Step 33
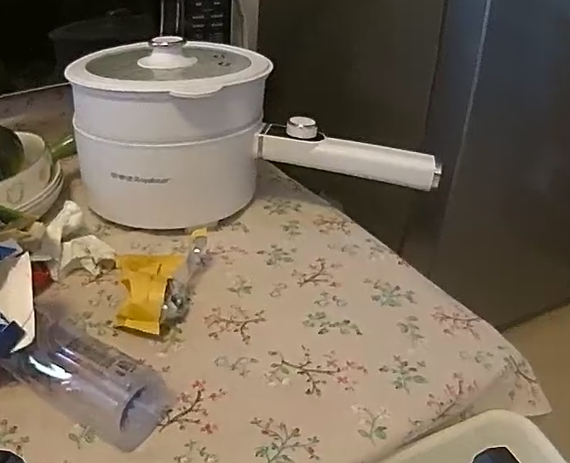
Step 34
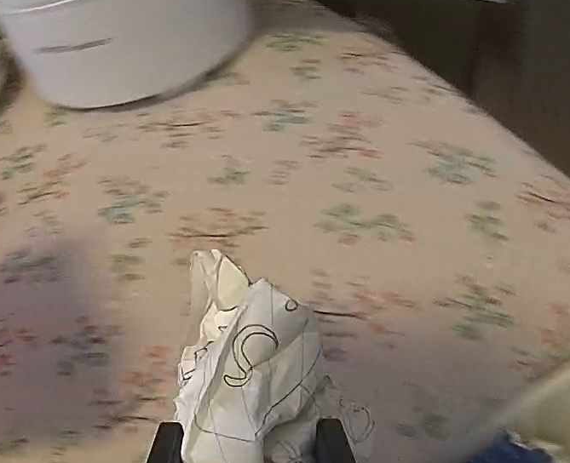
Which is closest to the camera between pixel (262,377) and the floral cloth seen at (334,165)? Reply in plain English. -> Pixel (262,377) sits closer.
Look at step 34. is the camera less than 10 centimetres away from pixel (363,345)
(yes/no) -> No
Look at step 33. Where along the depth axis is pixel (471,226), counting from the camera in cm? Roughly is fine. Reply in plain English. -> Around 70 centimetres.
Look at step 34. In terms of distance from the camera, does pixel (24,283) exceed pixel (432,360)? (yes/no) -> Yes
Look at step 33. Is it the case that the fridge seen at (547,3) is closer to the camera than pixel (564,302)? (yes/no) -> Yes
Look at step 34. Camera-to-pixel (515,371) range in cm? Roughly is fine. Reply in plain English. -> I'd say 24 centimetres.
